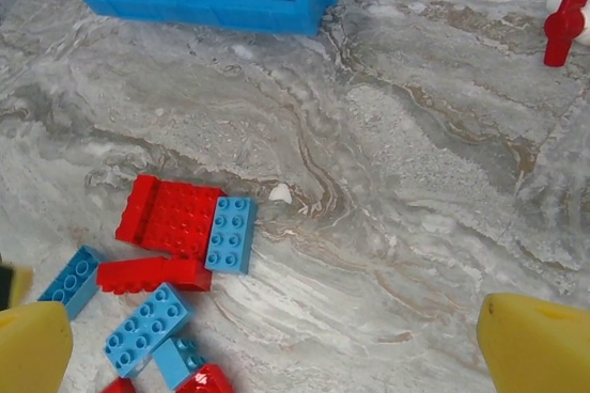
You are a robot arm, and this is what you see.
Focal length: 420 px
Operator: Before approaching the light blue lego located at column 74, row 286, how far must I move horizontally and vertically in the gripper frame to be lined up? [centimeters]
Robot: left 17.7 / down 19.2
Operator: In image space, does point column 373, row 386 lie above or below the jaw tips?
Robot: below
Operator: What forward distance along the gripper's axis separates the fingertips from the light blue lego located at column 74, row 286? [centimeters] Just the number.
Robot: 22.1
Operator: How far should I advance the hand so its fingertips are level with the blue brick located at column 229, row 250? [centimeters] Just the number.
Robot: 21.3
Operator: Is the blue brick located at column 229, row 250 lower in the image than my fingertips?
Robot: no
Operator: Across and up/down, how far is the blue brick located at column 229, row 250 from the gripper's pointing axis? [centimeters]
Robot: left 3.4 / down 14.5
